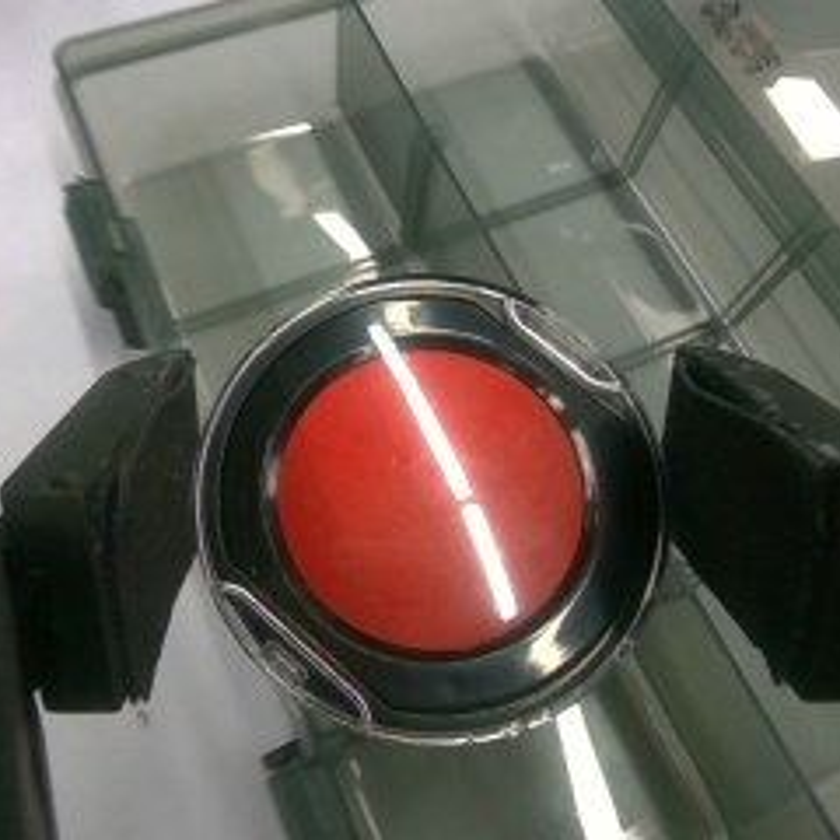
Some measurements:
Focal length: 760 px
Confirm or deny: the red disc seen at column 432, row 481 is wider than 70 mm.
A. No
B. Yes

A.

